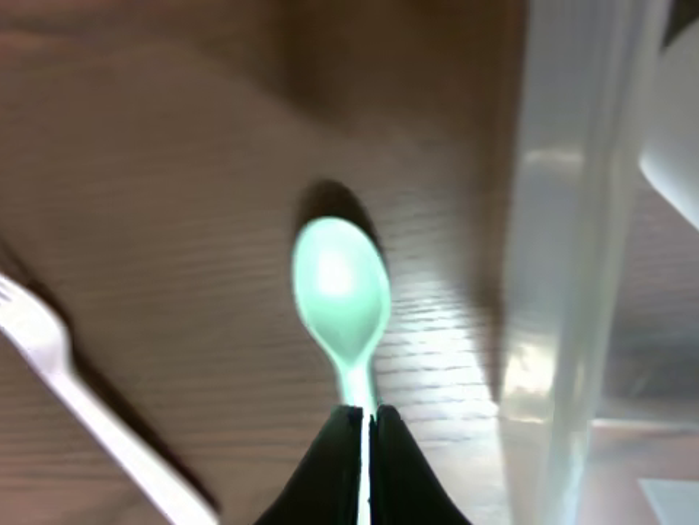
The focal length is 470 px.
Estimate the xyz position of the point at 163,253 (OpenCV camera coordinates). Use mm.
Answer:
(-69, -3, 176)

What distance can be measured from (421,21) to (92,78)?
0.11 metres

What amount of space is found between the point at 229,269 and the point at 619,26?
148 mm

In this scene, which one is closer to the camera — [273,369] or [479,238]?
[479,238]

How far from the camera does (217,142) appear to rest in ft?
0.52

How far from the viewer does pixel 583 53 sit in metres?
0.14

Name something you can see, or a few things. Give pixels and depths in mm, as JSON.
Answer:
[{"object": "container wall", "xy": [565, 292], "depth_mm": 168}]

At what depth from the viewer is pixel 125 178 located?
166 mm

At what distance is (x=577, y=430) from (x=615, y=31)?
0.480 ft

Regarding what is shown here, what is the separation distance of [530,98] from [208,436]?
184 millimetres

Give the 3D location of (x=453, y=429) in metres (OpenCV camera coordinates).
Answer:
(0.043, 0.069, 0.194)

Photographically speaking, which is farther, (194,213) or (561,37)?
(194,213)

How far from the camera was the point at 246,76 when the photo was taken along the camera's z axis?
0.15m

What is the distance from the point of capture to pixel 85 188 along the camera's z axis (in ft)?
0.56

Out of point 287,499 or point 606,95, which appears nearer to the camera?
point 287,499

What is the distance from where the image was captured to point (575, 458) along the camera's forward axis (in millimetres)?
194

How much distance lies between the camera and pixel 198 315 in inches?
7.26

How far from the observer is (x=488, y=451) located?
19.7cm
